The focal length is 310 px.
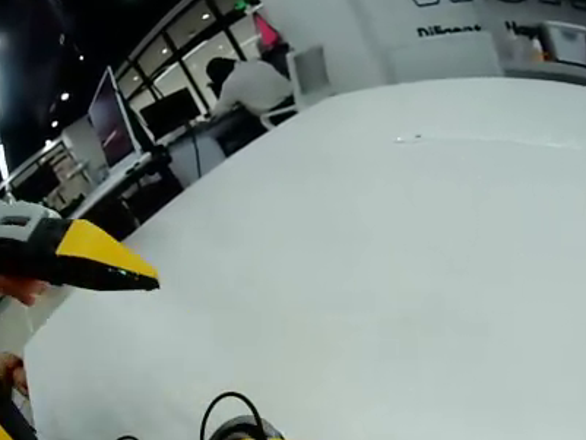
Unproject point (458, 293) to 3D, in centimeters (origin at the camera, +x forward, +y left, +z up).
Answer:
(17.6, -10.8, -4.1)

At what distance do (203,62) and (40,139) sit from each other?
9.006ft

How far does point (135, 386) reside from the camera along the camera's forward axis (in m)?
0.20

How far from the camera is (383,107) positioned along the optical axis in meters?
0.67

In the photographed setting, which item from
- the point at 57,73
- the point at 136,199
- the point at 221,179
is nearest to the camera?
the point at 221,179

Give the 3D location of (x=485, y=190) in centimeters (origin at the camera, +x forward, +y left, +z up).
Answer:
(26.1, -18.8, 3.8)

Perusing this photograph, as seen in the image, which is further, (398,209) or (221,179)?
(221,179)

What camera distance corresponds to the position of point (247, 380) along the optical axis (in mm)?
174

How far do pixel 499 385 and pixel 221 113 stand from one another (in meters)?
2.14

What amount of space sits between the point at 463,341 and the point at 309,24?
7.373 ft

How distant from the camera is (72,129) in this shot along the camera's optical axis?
385.6 centimetres

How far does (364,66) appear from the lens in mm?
1809

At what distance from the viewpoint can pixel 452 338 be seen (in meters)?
0.15

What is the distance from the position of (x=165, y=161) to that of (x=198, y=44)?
338.2cm

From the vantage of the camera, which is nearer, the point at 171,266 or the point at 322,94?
the point at 171,266

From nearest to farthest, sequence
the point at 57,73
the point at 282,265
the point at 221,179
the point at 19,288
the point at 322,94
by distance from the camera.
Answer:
the point at 19,288 → the point at 282,265 → the point at 221,179 → the point at 322,94 → the point at 57,73

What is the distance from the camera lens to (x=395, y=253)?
9.13 inches

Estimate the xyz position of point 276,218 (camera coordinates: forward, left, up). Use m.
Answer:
(0.359, 0.018, 0.002)

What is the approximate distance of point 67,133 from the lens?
3830 millimetres

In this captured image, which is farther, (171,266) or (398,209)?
(171,266)

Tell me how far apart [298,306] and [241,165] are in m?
0.47

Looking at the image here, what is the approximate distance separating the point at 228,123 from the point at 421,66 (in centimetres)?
133.8

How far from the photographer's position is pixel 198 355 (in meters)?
0.21
